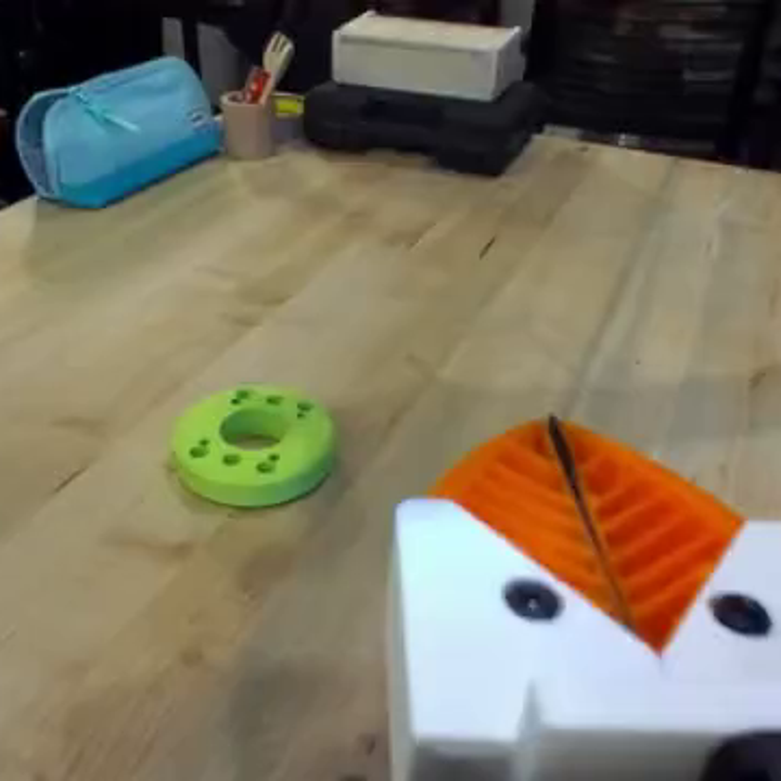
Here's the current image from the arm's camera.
(1) Would the green disc at pixel column 252, row 434 make it through a 0.07m-wide passage?
Solution: no
(2) What's the depth of the green disc at pixel column 252, row 434 in this frame?
Solution: 0.447m
